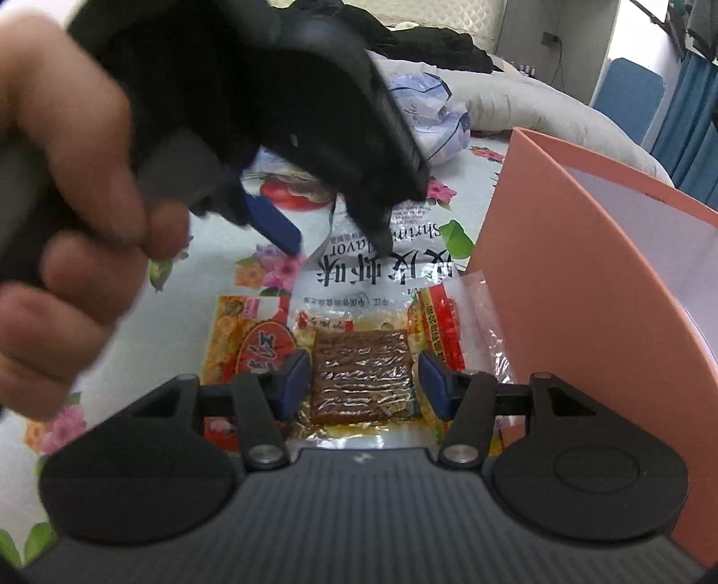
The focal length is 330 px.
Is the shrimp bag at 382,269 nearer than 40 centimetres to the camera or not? Yes.
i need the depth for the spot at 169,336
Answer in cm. 17.0
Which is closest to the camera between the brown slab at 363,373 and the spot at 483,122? brown slab at 363,373
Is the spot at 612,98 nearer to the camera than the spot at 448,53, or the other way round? spot at 448,53
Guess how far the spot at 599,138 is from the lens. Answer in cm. 48.6
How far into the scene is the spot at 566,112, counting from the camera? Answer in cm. 48.4
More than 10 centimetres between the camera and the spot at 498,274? Yes.
